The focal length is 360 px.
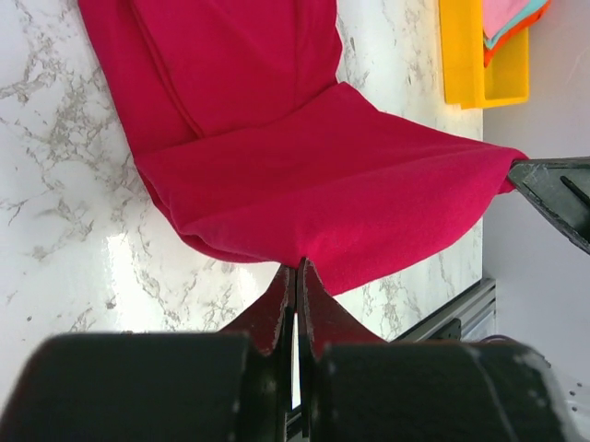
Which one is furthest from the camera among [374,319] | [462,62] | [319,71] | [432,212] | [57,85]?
[462,62]

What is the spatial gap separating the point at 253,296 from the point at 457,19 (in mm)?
492

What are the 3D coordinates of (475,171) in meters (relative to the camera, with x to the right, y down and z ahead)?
(0.104, -0.030, 0.214)

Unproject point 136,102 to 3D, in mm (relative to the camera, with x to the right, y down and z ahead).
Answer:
(-110, -81, 241)

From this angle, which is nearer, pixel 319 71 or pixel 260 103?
pixel 260 103

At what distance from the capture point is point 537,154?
0.70m

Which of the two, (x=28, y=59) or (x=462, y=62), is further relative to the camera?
(x=462, y=62)

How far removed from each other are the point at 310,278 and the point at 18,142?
0.20 m

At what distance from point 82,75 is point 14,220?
0.10m

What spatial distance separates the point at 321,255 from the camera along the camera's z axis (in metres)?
0.16

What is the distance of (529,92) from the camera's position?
0.69 metres

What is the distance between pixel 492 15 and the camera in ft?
1.92

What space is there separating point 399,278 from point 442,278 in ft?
0.46

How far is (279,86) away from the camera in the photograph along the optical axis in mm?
320

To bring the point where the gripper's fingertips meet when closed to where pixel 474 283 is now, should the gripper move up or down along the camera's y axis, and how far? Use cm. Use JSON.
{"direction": "down", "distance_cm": 10.1}

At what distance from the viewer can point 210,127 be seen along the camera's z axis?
0.901 ft

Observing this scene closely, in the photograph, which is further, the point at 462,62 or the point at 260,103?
the point at 462,62

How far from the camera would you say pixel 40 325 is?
0.22m

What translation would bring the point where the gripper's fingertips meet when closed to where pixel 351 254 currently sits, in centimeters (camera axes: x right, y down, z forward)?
(2.7, -0.3, 2.6)

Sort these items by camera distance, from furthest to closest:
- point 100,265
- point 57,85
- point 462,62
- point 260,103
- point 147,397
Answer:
1. point 462,62
2. point 260,103
3. point 100,265
4. point 57,85
5. point 147,397

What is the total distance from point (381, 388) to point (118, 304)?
0.26 meters

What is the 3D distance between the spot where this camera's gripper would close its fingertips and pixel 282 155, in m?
0.15

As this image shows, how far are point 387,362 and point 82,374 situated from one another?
2.7 centimetres

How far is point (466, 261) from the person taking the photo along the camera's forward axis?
673mm

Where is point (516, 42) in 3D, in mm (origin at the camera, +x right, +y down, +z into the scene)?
(403, -335, 665)

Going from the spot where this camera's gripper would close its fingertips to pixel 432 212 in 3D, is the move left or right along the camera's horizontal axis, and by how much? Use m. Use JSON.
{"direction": "right", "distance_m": 0.073}

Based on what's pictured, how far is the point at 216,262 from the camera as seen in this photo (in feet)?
0.98
